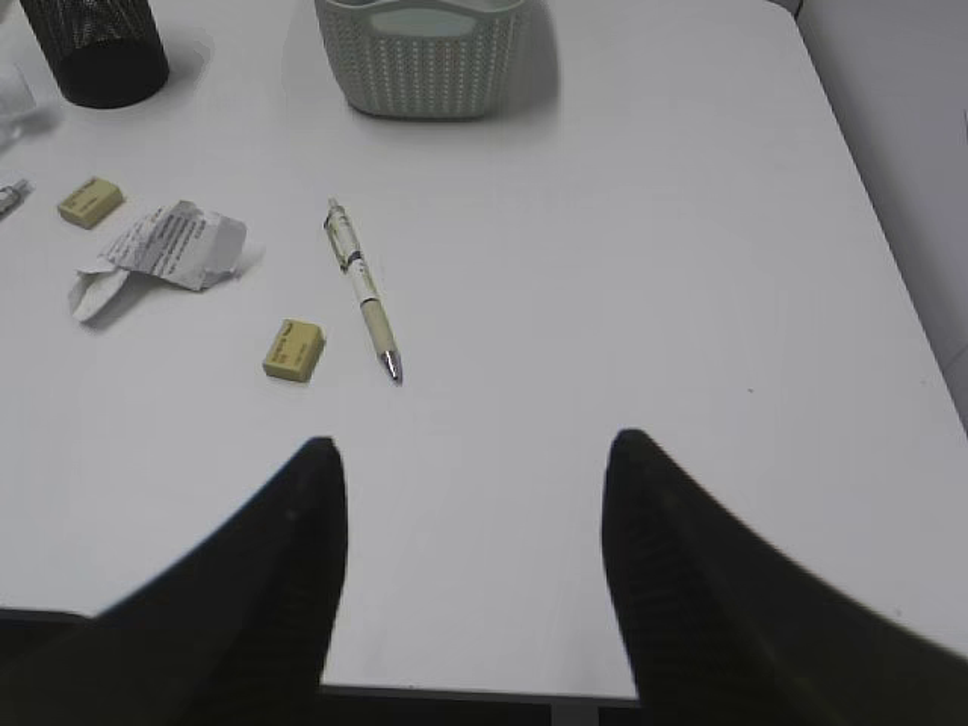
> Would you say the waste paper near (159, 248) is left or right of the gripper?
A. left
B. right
A.
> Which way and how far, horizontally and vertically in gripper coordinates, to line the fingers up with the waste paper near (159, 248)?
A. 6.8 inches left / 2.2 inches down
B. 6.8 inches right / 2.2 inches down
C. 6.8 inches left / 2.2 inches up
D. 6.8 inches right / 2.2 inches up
A.
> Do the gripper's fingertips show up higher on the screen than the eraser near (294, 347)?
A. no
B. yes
A.
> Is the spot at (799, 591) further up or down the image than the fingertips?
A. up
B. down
B.
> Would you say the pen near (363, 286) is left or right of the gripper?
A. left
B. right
A.
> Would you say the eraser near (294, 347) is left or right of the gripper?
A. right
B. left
B.
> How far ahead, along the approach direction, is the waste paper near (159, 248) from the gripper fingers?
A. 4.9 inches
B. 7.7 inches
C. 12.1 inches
C.
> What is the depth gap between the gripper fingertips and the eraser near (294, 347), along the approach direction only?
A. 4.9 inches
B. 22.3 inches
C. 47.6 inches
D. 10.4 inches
D.
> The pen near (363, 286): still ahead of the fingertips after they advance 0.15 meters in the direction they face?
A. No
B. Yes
B.
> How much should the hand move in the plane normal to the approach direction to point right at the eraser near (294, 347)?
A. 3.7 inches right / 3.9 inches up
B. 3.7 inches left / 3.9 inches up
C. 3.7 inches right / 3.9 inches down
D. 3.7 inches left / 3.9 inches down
D.
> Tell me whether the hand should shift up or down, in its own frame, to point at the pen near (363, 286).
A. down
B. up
A.
